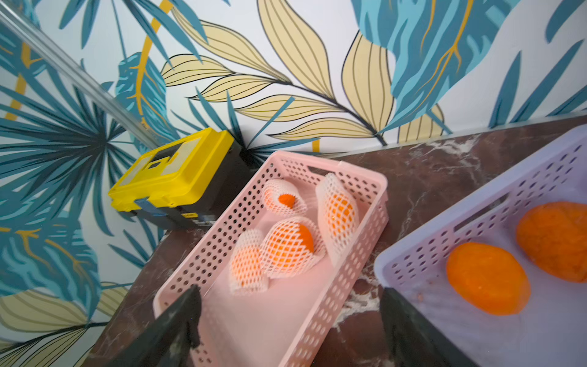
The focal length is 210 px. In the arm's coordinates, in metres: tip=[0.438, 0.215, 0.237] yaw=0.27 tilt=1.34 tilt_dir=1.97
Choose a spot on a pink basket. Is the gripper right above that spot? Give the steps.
Pink basket: pixel (270, 328)
Going straight down, the gripper lands: below the image
Gap right in the image ≈ -0.144 m
Gap up in the image ≈ 0.056 m
Image right, in the arm's axes = (cos(yaw), sin(yaw)) = (cos(0.27), sin(0.27)) = (0.964, 0.267)
Image up, in the arm's axes = (-sin(yaw), cos(yaw)) = (-0.267, 0.964)
Move = gap right × image right + gap up × image up = -0.144 × (0.964, 0.267) + 0.056 × (-0.267, 0.964) = (-0.154, 0.016) m
Goal = tip + move = (0.438, 0.215) + (-0.154, 0.016) = (0.284, 0.231) m
Distance to move = √((-0.154)² + 0.016²) = 0.155 m
Lined up (within 0.02 m)? 0.155 ≥ 0.02, so no
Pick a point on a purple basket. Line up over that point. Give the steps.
Purple basket: pixel (465, 325)
Going straight down, the gripper lands: below the image
Gap right in the image ≈ 0.096 m
Gap up in the image ≈ 0.032 m
Image right, in the arm's axes = (cos(yaw), sin(yaw)) = (cos(0.27), sin(0.27)) = (0.964, 0.267)
Image up, in the arm's axes = (-sin(yaw), cos(yaw)) = (-0.267, 0.964)
Move = gap right × image right + gap up × image up = 0.096 × (0.964, 0.267) + 0.032 × (-0.267, 0.964) = (0.084, 0.056) m
Goal = tip + move = (0.438, 0.215) + (0.084, 0.056) = (0.522, 0.271) m
Distance to move = √(0.084² + 0.056²) = 0.101 m
Lined up already (within 0.02 m)? 0.101 ≥ 0.02, so no
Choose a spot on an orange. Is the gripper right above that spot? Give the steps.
Orange: pixel (488, 278)
Going straight down, the gripper lands: below the image
Gap right in the image ≈ 0.125 m
Gap up in the image ≈ 0.054 m
Image right, in the arm's axes = (cos(yaw), sin(yaw)) = (cos(0.27), sin(0.27)) = (0.964, 0.267)
Image up, in the arm's axes = (-sin(yaw), cos(yaw)) = (-0.267, 0.964)
Move = gap right × image right + gap up × image up = 0.125 × (0.964, 0.267) + 0.054 × (-0.267, 0.964) = (0.106, 0.085) m
Goal = tip + move = (0.438, 0.215) + (0.106, 0.085) = (0.544, 0.300) m
Distance to move = √(0.106² + 0.085²) = 0.136 m
Lined up (within 0.02 m)? 0.136 ≥ 0.02, so no
